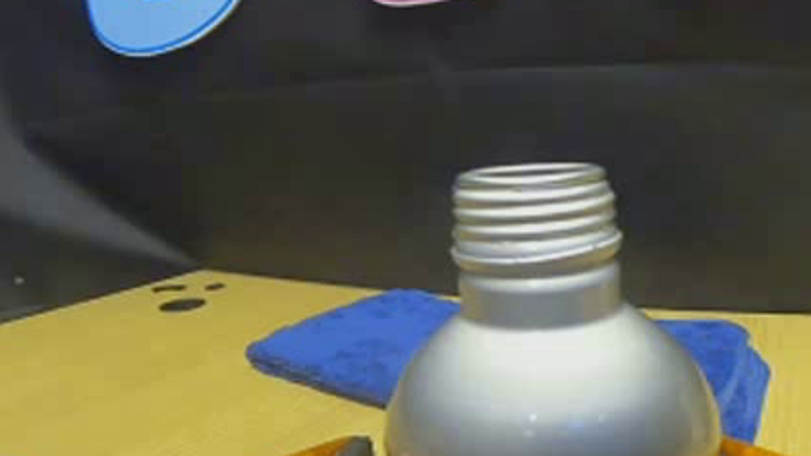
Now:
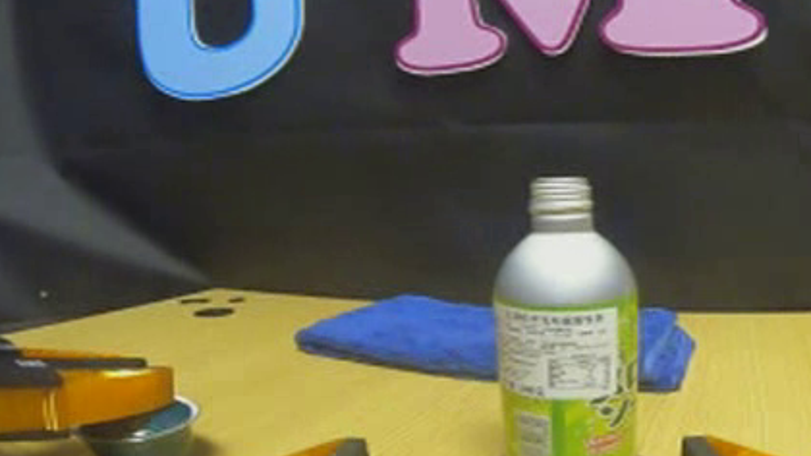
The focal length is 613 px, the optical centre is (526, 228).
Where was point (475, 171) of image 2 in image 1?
[477, 128]
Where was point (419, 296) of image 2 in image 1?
[417, 290]
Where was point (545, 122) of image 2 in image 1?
[566, 65]
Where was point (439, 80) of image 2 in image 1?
[423, 12]
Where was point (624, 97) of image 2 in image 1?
[674, 31]
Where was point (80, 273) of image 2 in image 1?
[56, 256]
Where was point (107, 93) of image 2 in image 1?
[62, 56]
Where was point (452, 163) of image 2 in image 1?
[447, 122]
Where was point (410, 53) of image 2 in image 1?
out of view
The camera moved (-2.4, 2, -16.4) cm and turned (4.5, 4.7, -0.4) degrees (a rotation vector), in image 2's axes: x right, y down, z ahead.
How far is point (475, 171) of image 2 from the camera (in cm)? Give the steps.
In image 1: (477, 128)
Lens distortion: too large to triangulate
Depth ≈ 64.7 cm
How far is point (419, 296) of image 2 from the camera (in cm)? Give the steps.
In image 1: (417, 290)
Lens distortion: too large to triangulate
Depth ≈ 68.0 cm
